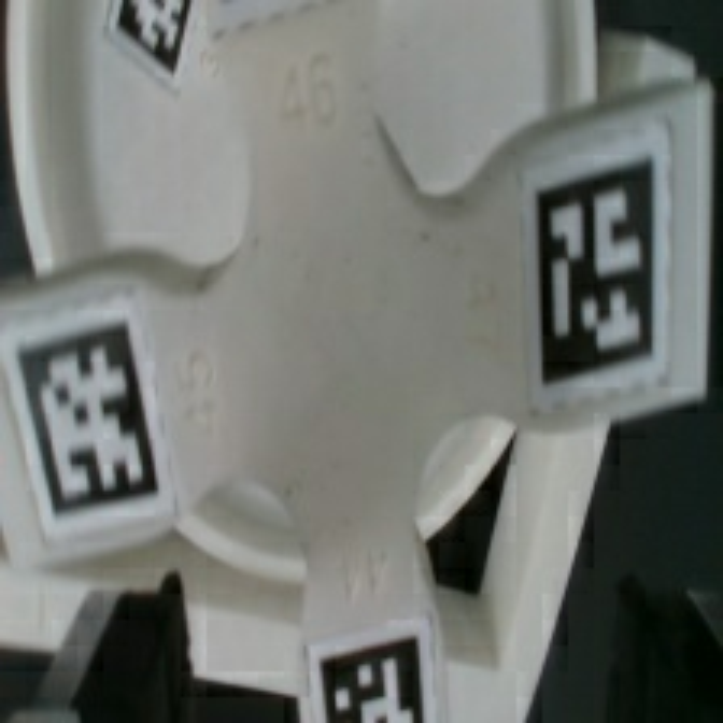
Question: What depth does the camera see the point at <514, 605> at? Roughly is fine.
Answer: 23 cm.

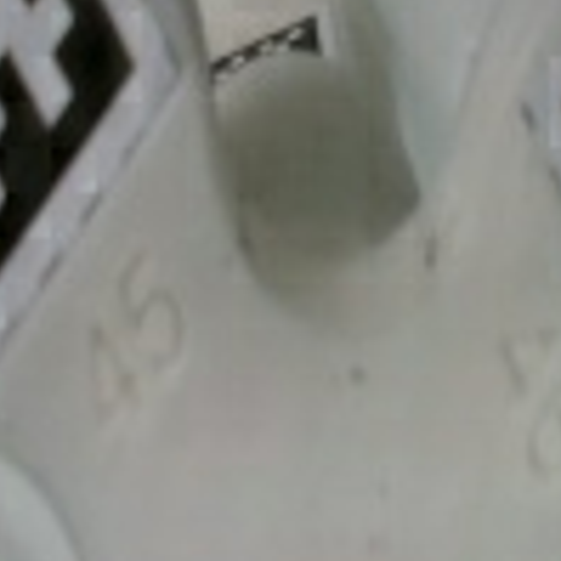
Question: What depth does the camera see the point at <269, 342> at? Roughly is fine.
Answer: 8 cm.

